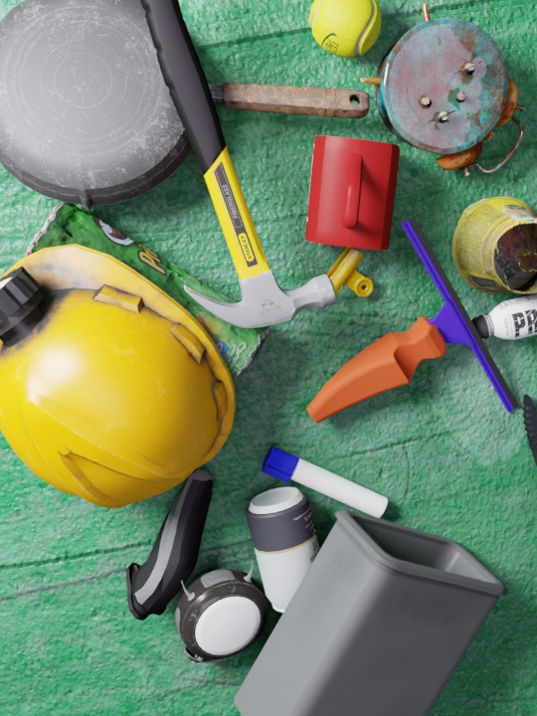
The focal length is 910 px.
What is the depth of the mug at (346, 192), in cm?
84.2
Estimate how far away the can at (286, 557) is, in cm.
92.6
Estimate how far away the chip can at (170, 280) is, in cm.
85.2
